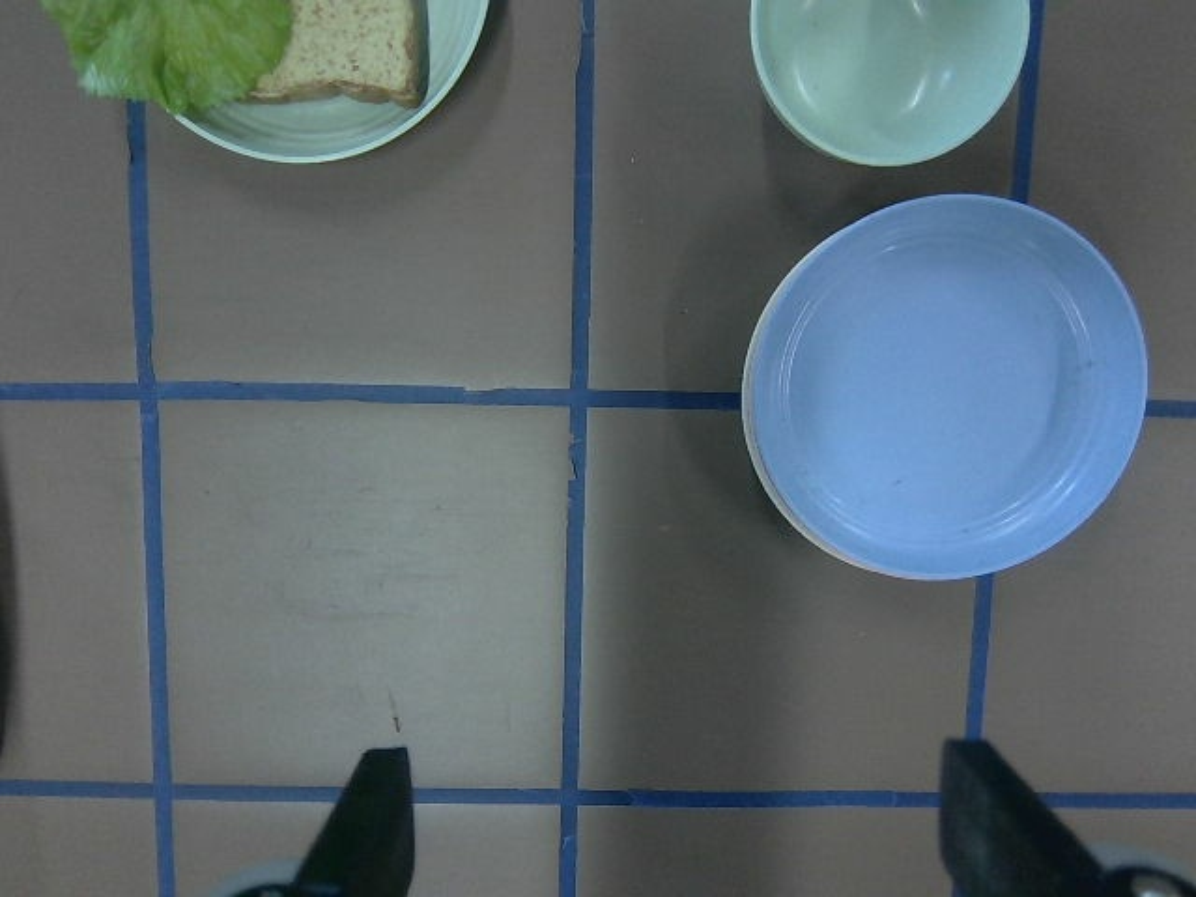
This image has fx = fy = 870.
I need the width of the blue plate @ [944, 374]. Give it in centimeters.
21.5 cm
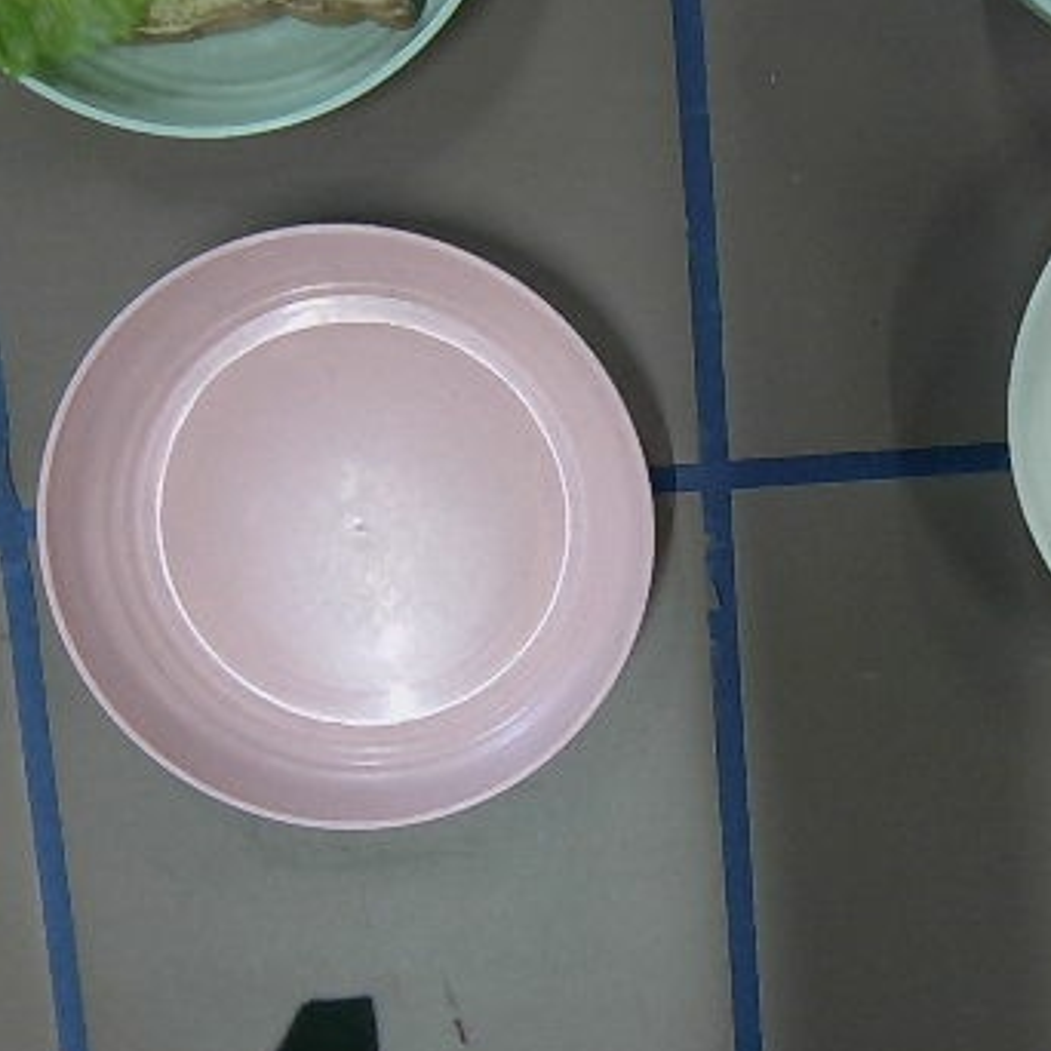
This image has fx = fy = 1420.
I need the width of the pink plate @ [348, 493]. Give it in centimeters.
20.3 cm
